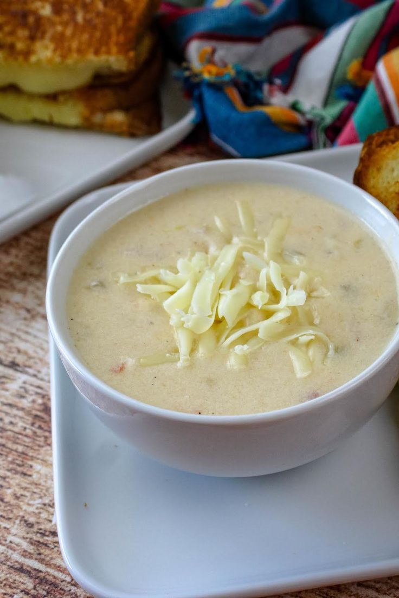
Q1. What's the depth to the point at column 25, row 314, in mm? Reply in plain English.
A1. The distance between the lens and the point at column 25, row 314 is 465 millimetres.

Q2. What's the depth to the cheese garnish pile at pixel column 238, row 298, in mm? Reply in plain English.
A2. The distance between the lens and the cheese garnish pile at pixel column 238, row 298 is 373 millimetres.

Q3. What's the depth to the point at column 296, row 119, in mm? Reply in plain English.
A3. The distance between the lens and the point at column 296, row 119 is 529 millimetres.

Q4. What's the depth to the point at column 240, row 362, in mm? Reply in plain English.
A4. The distance between the lens and the point at column 240, row 362 is 363 millimetres.

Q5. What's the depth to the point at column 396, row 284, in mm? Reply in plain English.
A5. The distance between the lens and the point at column 396, row 284 is 387 millimetres.

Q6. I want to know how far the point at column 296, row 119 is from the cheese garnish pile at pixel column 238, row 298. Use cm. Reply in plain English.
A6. Measured point to point, the point at column 296, row 119 and the cheese garnish pile at pixel column 238, row 298 are 18.0 centimetres apart.

